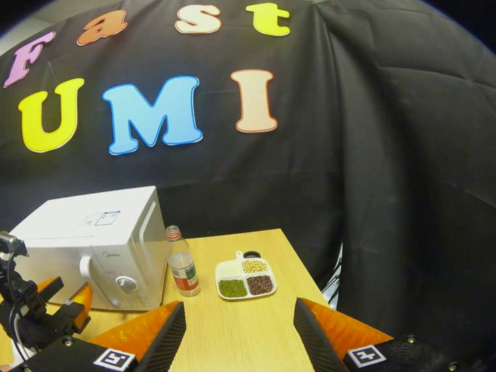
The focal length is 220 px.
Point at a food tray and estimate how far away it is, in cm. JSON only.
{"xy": [231, 268], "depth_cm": 59.7}
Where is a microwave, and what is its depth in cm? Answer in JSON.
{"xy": [92, 236], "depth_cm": 34.4}
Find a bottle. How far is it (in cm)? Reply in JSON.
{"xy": [179, 259], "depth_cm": 45.0}
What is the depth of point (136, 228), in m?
0.398
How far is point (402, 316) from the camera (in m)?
0.543
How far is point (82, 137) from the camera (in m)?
0.607
